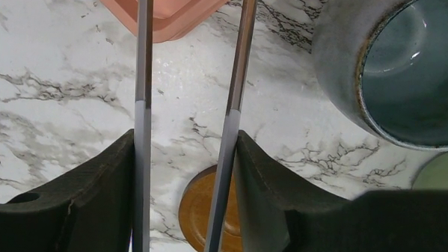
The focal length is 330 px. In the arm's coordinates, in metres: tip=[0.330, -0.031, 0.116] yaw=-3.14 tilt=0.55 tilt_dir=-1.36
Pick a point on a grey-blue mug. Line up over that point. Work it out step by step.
Grey-blue mug: pixel (414, 42)
Where the gripper would land: (208, 75)
Gap right in the picture ≈ 0.136 m
Gap up in the picture ≈ 0.030 m
Picture right, in the arm's axes = (cos(yaw), sin(yaw)) = (cos(-3.14), sin(-3.14)) = (-1.000, -0.002)
Picture up, in the arm's axes = (-sin(yaw), cos(yaw)) = (0.002, -1.000)
Move = gap right × picture right + gap up × picture up = 0.136 × (-1.000, -0.002) + 0.030 × (0.002, -1.000) = (-0.136, -0.030) m
Goal = tip + move = (0.330, -0.031) + (-0.136, -0.030) = (0.194, -0.061) m
Length of the move = √((-0.136)² + (-0.030)²) = 0.139 m
Lined up before moving (within 0.02 m)? 0.139 ≥ 0.02, so no
